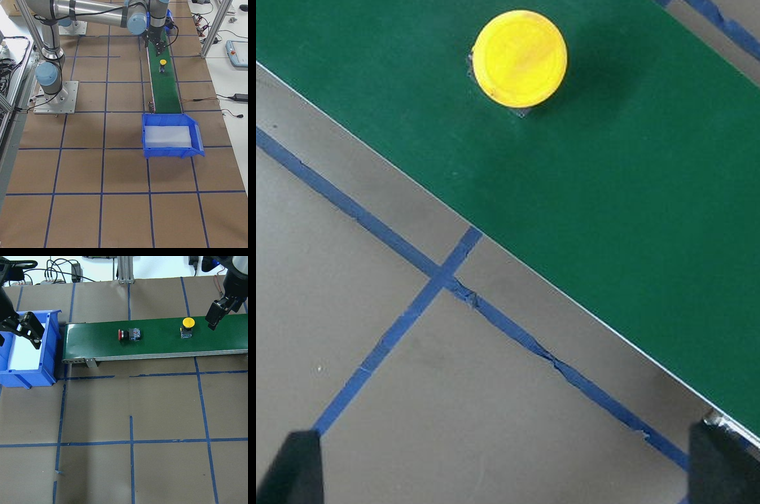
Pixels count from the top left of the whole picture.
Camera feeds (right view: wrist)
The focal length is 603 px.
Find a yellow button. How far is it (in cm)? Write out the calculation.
Location: (519, 58)
Opposite edges: (485, 93), (554, 24)
Apparent size = √((554 − 485)² + (93 − 24)²) = 98 px
Actual size ≈ 4.4 cm
Distance = focal length × actual size ÷ apparent size = 603 × 4.4 ÷ 98 = 27.1 cm
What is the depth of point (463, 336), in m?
0.415
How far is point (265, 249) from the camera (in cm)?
40.9
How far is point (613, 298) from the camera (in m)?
0.334
